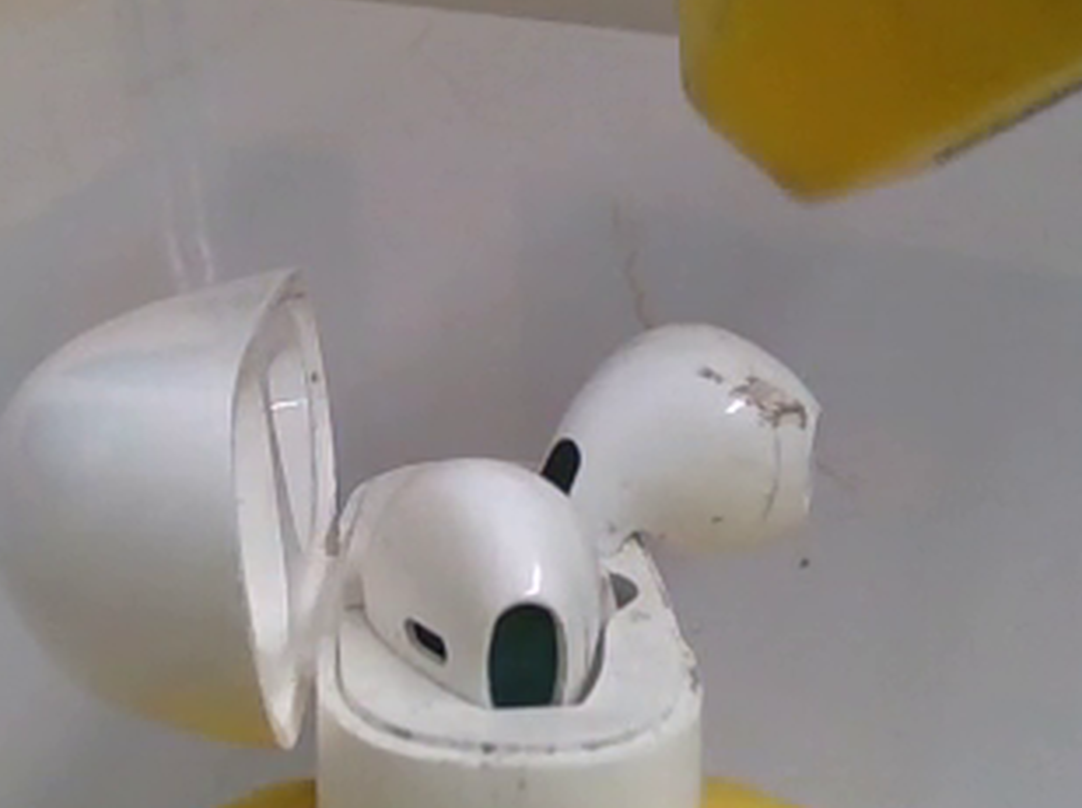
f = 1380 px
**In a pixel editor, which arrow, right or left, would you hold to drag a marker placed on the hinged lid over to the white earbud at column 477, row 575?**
Right

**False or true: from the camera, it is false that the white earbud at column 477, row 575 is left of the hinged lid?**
True

